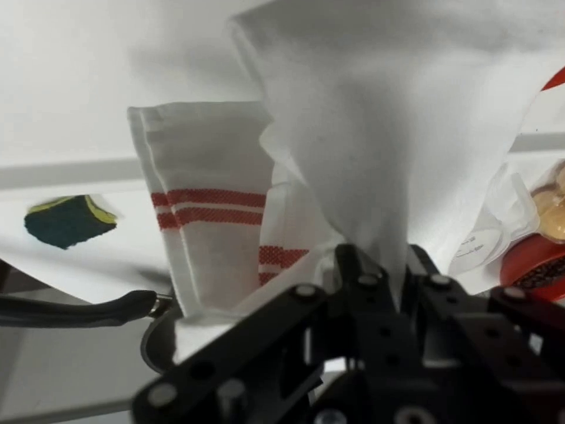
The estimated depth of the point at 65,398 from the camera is 1.36 metres.
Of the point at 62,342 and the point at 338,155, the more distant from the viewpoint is the point at 62,342.
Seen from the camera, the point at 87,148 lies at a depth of 0.35 metres.
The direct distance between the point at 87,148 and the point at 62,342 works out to 1.35 metres.
